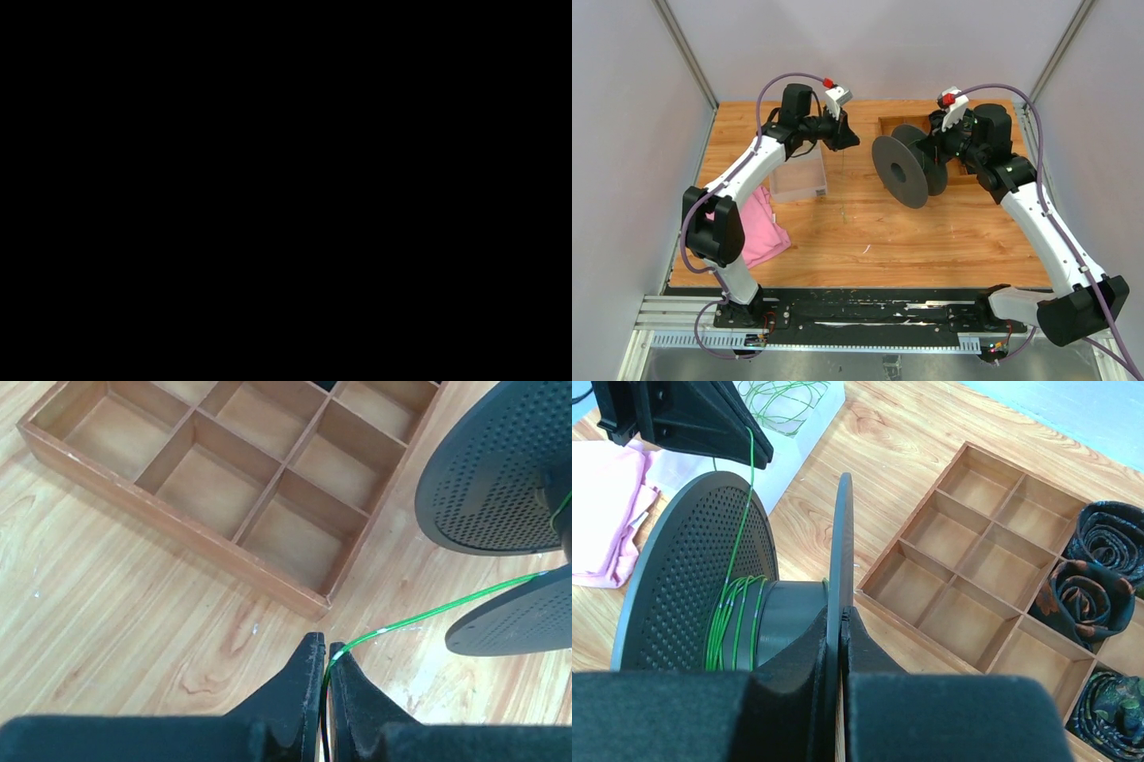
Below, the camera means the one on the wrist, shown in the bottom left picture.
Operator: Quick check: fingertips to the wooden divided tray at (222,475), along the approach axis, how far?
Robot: 9.7in
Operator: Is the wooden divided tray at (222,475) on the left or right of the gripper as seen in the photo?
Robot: Left
